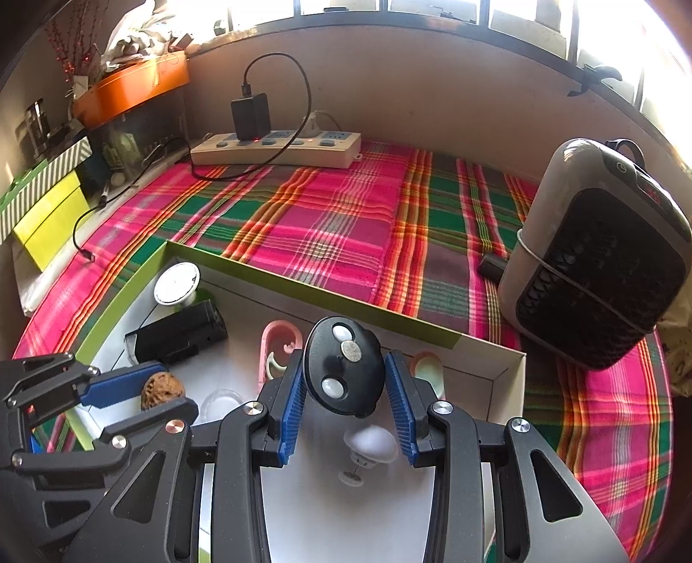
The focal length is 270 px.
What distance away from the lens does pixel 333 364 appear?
10.8cm

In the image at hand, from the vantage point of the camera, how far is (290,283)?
13.8 centimetres

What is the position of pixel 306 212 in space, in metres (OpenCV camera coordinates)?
(-0.034, -0.071, 0.234)

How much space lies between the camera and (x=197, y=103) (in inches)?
14.44

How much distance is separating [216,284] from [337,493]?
0.153 m

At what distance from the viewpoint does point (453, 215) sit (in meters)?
0.239

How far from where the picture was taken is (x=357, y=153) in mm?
311

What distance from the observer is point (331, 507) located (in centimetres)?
9.6

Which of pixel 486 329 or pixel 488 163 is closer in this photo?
pixel 486 329

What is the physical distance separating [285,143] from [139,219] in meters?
0.209

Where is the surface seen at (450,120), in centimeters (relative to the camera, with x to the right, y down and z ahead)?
(15.3, -24.4, 30.3)

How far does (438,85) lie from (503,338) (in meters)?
0.337

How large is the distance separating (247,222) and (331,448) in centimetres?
19.7

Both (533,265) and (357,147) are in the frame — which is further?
(357,147)

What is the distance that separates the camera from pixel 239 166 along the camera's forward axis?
0.315 meters

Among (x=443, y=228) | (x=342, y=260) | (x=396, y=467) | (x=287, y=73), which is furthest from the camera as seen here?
(x=287, y=73)

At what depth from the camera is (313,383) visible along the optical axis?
0.330 feet
